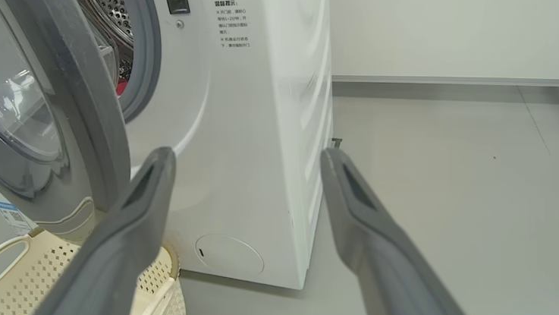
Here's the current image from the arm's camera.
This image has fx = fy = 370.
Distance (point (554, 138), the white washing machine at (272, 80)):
32.1 in.
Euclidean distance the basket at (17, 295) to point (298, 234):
17.7 in.
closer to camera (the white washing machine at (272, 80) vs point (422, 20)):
The white washing machine at (272, 80).
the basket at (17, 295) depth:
21.5 in.
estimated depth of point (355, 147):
37.2 in.
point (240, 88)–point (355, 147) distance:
23.4 in.
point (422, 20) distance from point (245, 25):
27.2 in.
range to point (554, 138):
35.9 in.
